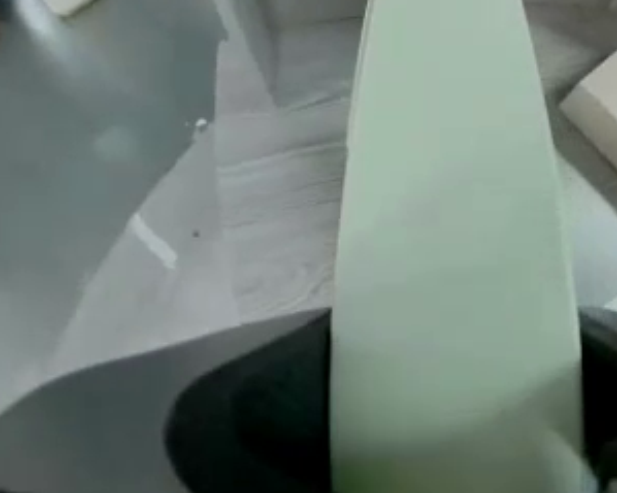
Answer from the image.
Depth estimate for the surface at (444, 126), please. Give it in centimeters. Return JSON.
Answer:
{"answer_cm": 8.8}
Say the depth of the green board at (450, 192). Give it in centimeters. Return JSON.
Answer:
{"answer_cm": 8.6}
